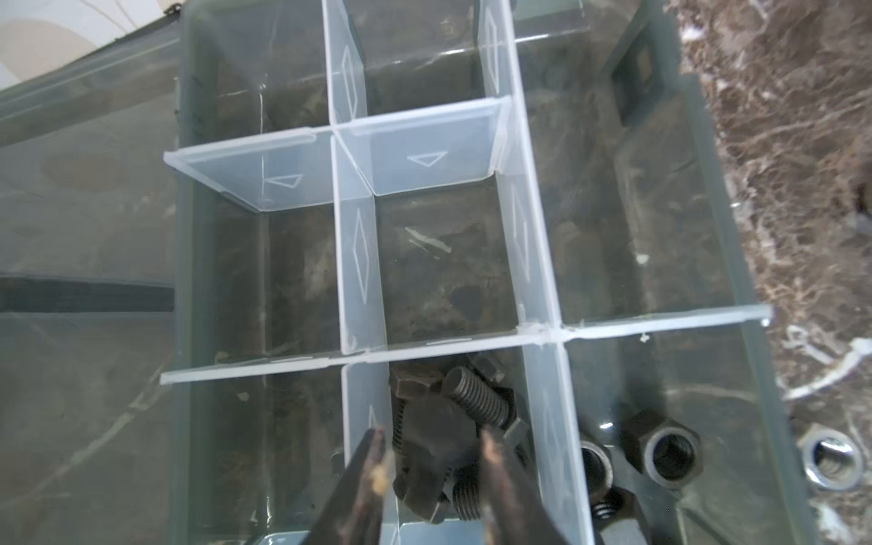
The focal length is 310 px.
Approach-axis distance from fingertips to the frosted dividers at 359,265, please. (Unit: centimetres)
4.3 cm.

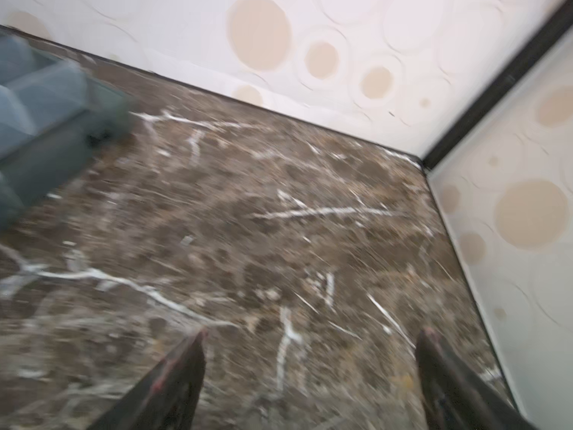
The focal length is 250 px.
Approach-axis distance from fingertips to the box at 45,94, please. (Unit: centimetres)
23.0 cm.

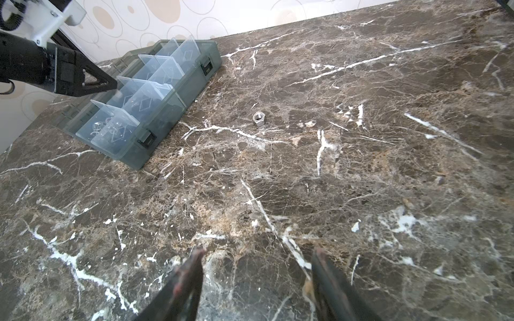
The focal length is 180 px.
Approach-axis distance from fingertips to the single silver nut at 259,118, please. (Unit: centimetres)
24.4 cm.

